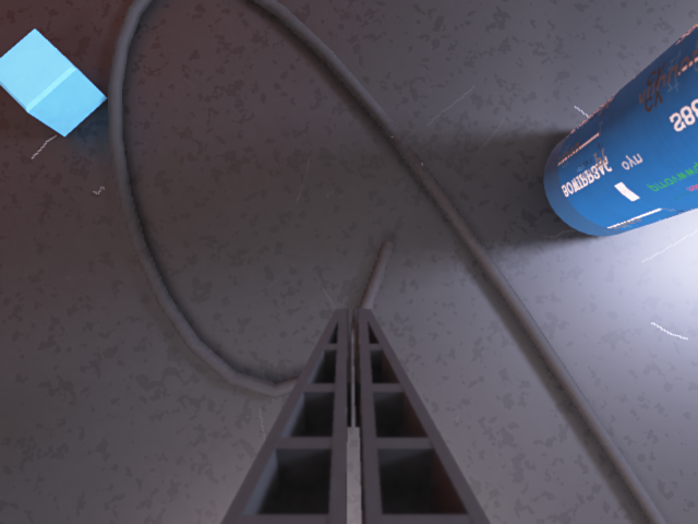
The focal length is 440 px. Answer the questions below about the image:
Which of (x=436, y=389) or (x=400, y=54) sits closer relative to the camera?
(x=436, y=389)

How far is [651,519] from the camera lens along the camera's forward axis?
0.606ft

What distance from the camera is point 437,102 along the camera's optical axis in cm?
21.6

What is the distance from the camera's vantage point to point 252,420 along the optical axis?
0.641 feet

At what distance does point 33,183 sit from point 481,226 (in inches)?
8.38

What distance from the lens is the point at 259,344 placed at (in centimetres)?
20.0

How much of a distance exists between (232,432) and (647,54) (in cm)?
26.8

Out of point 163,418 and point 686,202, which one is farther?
point 163,418

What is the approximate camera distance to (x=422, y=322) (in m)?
0.20

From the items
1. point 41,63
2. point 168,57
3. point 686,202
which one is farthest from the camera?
point 168,57

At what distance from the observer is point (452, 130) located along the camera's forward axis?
0.21 m

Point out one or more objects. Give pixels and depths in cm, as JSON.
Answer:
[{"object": "block", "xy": [48, 84], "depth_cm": 18.8}]

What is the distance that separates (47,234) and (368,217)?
0.492ft

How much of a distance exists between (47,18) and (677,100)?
0.897 feet

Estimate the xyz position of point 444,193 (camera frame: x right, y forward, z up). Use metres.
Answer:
(0.044, 0.203, 0.031)

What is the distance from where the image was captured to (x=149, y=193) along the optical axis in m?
0.21

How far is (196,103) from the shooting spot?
0.22 m

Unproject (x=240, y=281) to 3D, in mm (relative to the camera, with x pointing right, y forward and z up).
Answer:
(-50, 204, -9)
